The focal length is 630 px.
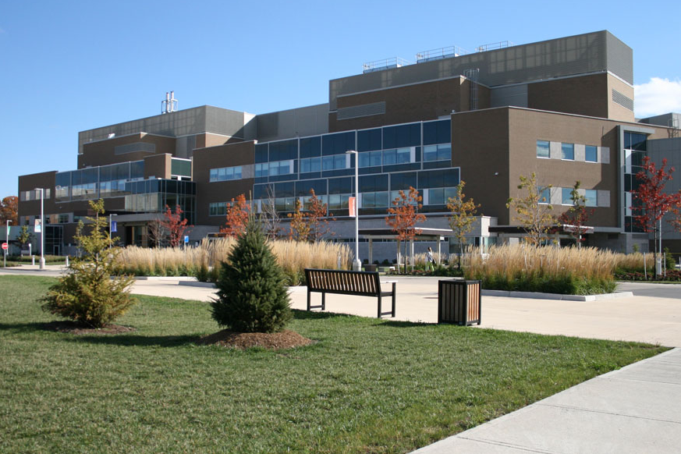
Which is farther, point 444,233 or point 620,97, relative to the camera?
point 620,97

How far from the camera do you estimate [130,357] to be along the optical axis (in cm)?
838

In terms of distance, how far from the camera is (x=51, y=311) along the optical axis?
35.5 ft

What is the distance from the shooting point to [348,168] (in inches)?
2427

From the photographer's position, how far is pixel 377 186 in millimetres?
58889

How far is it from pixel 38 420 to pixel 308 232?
4027 centimetres

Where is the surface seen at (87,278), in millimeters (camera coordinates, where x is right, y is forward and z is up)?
(-4347, 10786, -879)

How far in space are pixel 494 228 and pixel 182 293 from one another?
36552mm

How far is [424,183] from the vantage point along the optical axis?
56.3m

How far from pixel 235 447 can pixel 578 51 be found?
62377 millimetres

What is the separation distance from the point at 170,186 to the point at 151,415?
71032mm

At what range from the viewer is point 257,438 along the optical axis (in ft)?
16.7

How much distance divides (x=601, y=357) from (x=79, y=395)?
22.6ft

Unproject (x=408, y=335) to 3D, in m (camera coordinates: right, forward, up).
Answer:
(1.18, 10.92, -1.89)

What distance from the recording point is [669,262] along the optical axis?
3739 centimetres

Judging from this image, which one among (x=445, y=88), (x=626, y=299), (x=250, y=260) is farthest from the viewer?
(x=445, y=88)

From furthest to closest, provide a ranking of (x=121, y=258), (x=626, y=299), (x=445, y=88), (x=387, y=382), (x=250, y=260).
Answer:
(x=445, y=88) → (x=121, y=258) → (x=626, y=299) → (x=250, y=260) → (x=387, y=382)

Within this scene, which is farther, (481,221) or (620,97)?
(620,97)

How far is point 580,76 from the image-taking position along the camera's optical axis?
5938cm

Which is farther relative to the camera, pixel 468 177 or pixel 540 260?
pixel 468 177

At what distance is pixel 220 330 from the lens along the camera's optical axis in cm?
1094

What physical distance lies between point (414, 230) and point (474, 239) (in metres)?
10.6

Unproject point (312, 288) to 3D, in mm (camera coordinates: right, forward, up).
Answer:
(-648, 14538, -1414)
